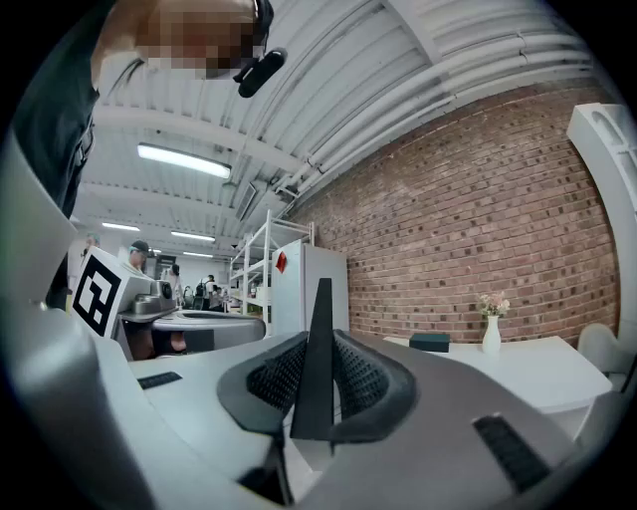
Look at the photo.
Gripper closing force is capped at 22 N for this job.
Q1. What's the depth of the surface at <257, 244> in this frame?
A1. About 2.21 m

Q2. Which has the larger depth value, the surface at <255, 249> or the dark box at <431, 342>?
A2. The surface at <255, 249>

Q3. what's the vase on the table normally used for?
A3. Holding flowers

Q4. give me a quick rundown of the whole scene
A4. It's a fisheye view of an indoor workspace with a brick wall on the right and a white ceiling with pipes and strip lights. A grey and black gripper fills the foreground, with a white table against the wall holding a vase and a small box. On the left there's a person close to the camera, a black and white square marker, and more people and shelving further back.

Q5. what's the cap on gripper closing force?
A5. The closing force is capped at 22 N.

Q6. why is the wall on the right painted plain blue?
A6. It isn't blue, the wall on the right is reddish-brown brick.

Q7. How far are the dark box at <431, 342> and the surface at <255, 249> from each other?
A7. About 2.54 m

